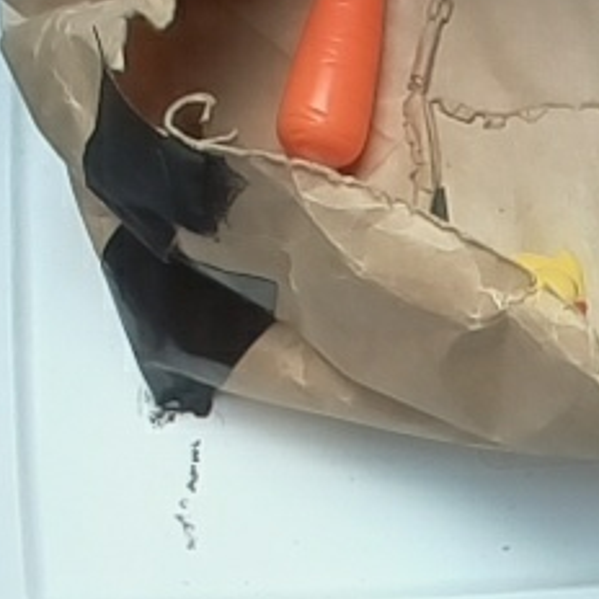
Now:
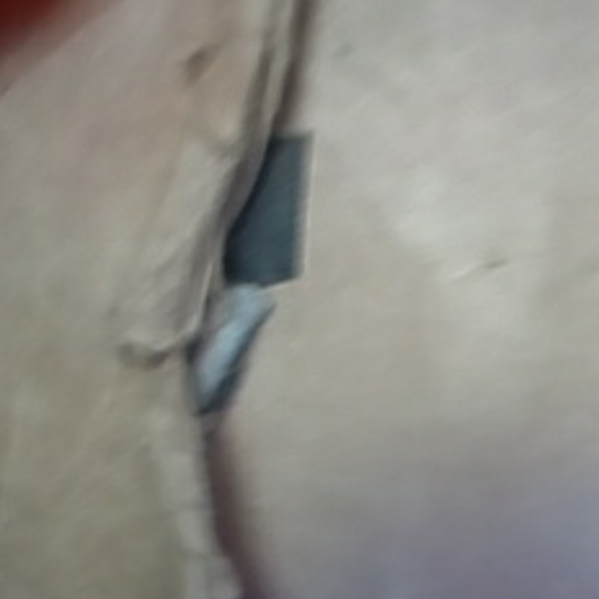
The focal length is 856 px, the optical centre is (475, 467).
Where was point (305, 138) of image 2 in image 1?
[444, 188]
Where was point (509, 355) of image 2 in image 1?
[512, 235]
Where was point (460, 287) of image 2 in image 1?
[494, 220]
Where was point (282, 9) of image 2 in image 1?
[430, 157]
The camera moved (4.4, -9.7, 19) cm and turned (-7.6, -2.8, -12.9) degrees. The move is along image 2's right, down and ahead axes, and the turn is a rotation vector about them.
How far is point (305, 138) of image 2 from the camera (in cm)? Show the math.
Same point in image 1: (444, 188)
Lens distortion: small
With the camera's turn undone = (444, 188) rotated by (7.6, 2.8, 12.9) degrees = (565, 61)
Parallax in x = 565 − 305 = 260 px
Pixels from centre = 565 − 475 = 90 px
Depth = (focal length × move right − pixels from centre × move ahead) ÷ parallax = (856 × 4.4 − 90 × 19) ÷ 260 = (3766.4 − 1710) ÷ 260 = 2056.4 ÷ 260 = 7.9 cm
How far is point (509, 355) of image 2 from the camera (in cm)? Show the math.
Same point in image 1: (512, 235)
Lens distortion: small
With the camera's turn undone = (512, 235) rotated by (7.6, 2.8, 12.9) degrees = (623, 127)
Parallax in y = 127 − 355 = -228 px
Pixels from centre = 127 − 467 = -340 px
Depth = (focal length × move down − pixels from centre × move ahead) ÷ parallax = (856 × (-9.7) − (-340) × 19) ÷ (-228) = (-8303.2 − (-6460)) ÷ (-228) = -1843.2 ÷ (-228) = 8.1 cm
